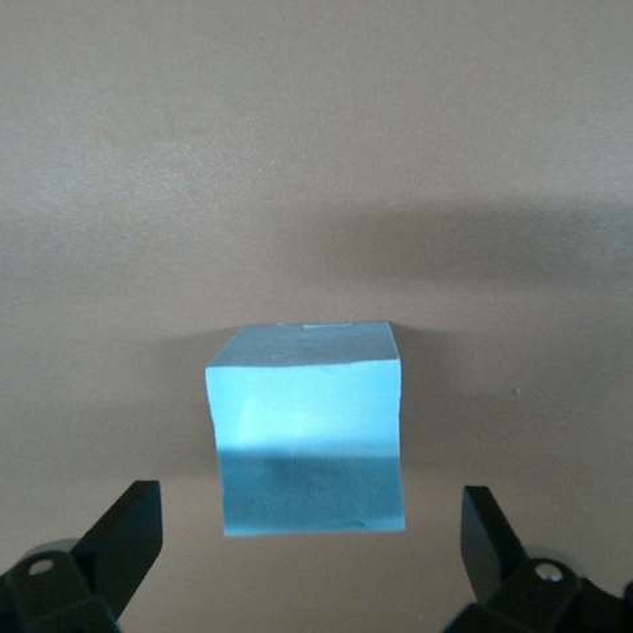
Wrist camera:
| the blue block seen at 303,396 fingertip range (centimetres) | 4 |
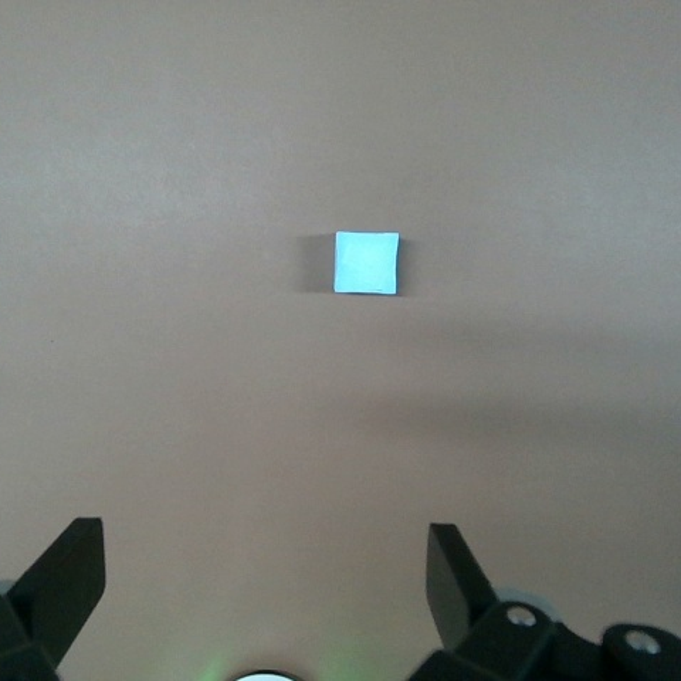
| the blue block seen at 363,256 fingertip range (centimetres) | 42 |
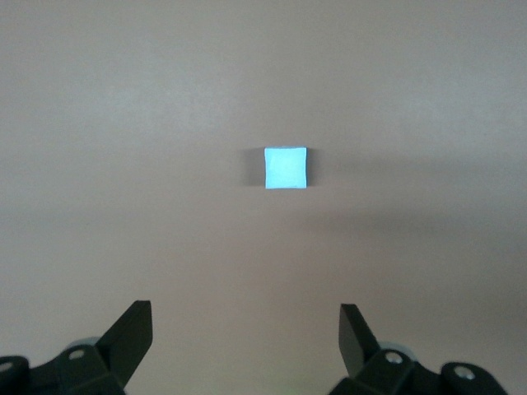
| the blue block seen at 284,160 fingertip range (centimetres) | 33 |
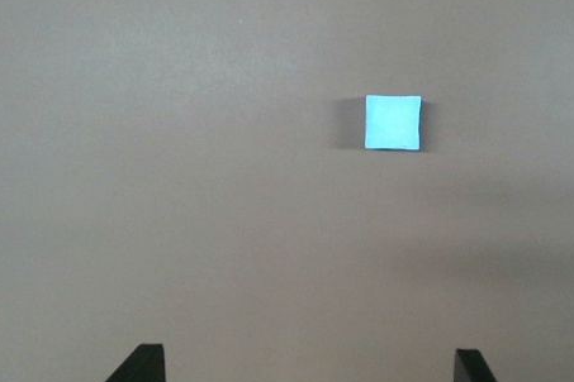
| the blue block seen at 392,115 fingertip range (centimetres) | 42 |
